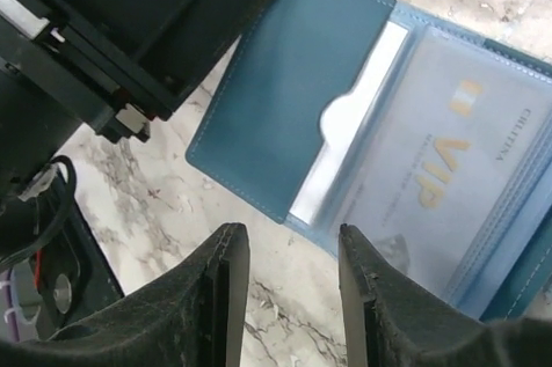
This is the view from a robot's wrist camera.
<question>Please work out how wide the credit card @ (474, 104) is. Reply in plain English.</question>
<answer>The credit card @ (474, 104) is approximately 5.3 centimetres in width.</answer>
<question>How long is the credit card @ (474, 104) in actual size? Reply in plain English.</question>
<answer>Tip to tip, the credit card @ (474, 104) measures about 7.8 centimetres.</answer>
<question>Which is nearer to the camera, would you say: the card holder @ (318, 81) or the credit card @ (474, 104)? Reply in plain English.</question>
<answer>Between the card holder @ (318, 81) and the credit card @ (474, 104), the one that comes first in depth is the credit card.</answer>
